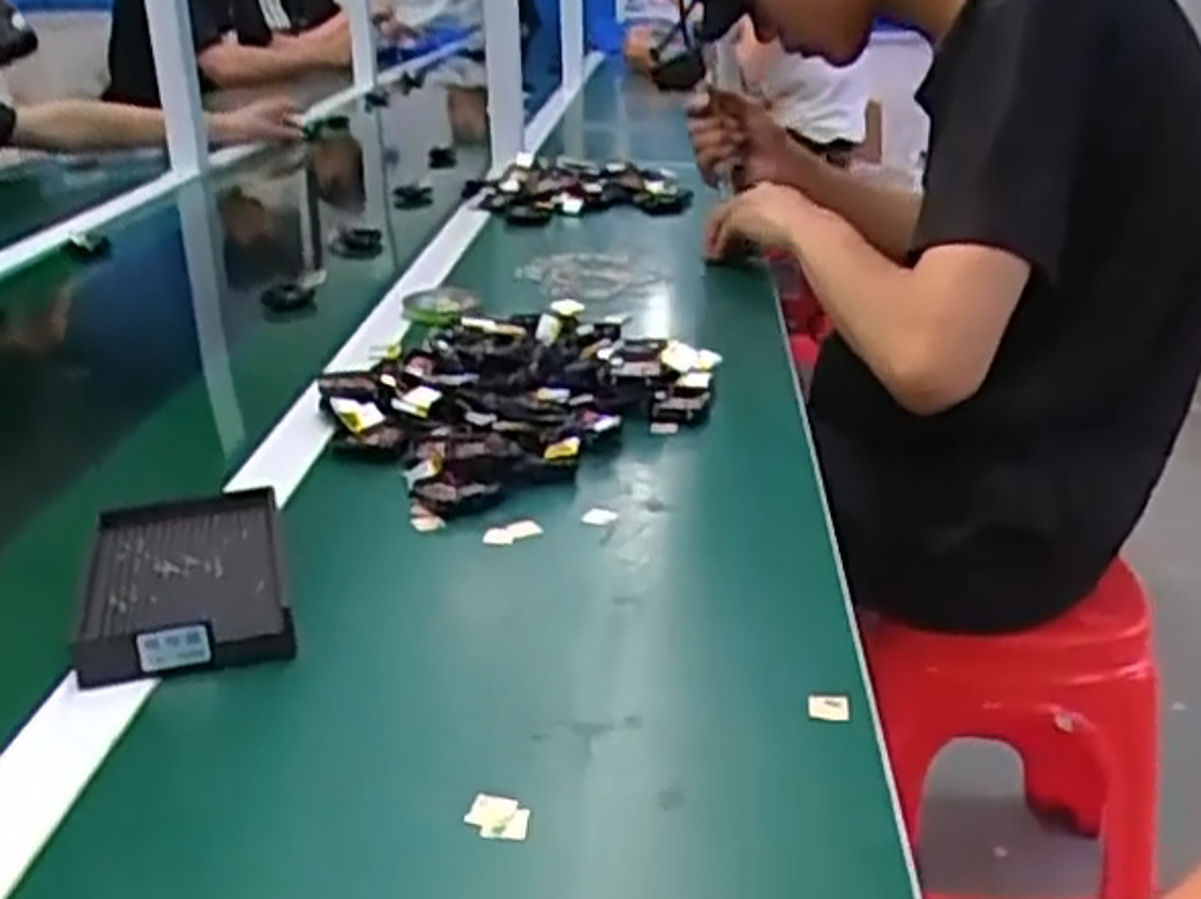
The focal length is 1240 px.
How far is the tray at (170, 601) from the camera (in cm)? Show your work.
Edges: (72, 653), (293, 620)
Physical span ≈ 10.6 cm
Apparent span = √((293 - 72)² + (653 - 620)²) = 223 px
Depth = focal length × physical span / apparent span = 1240 × 10.6 / 223 = 58.9 cm
